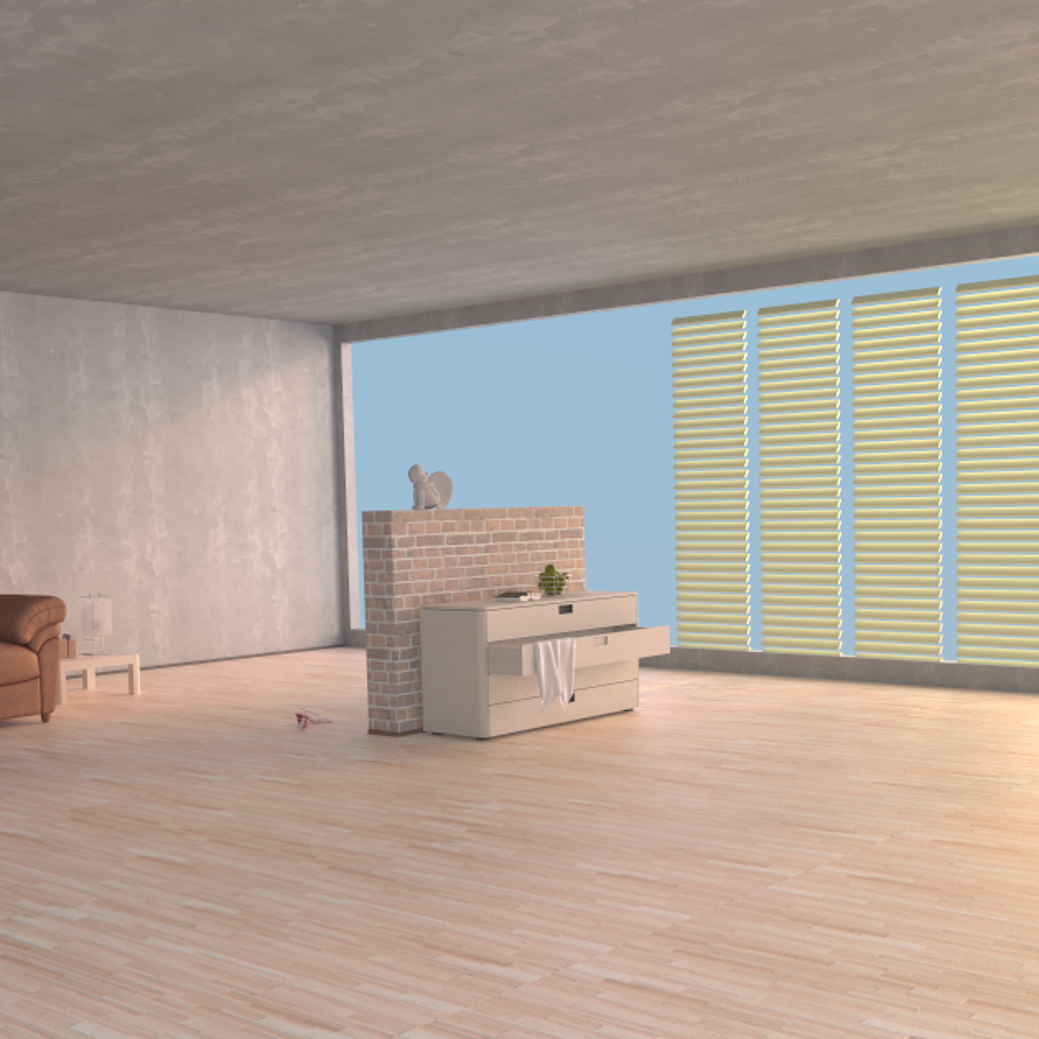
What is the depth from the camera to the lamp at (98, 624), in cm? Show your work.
Edges: (95, 595), (97, 654)
Physical size across the view ≈ 34.9 cm
Size in the image = √((97 - 95)² + (654 - 595)²) = 59 px
Focal length ≈ 1460 px
Depth = focal length · physical size / size in the image = 1460 · 34.9 / 59 = 863.6 cm
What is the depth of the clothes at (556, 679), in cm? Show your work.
Edges: (553, 640), (562, 708)
Physical size across the view ≈ 31.4 cm
Size in the image = √((562 - 553)² + (708 - 640)²) = 69 px
Depth = focal length · physical size / size in the image = 1460 · 31.4 / 69 = 664.4 cm
